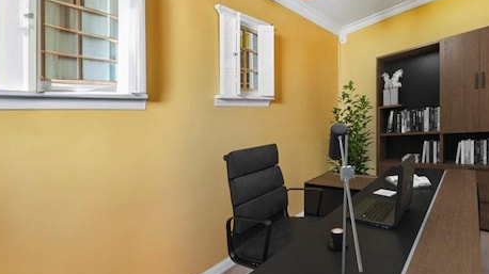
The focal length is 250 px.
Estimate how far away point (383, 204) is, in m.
1.19
